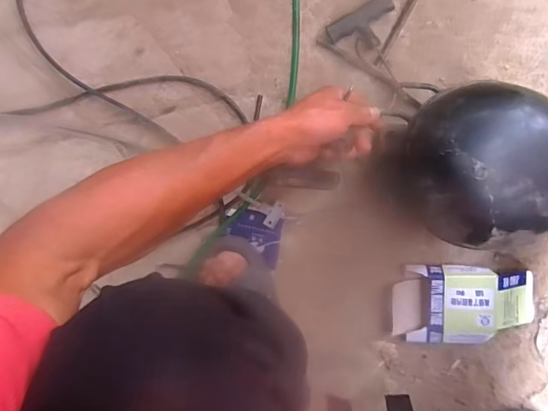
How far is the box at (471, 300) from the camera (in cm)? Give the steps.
Edge pixels: (390, 304), (534, 304)
Physical span: about 20.0 cm
Span in pixels = 534 - 390 = 144 px
Focal length: about 410 px
Distance = focal length * physical span / span in pixels = 410 * 20.0 / 144 = 56.9 cm
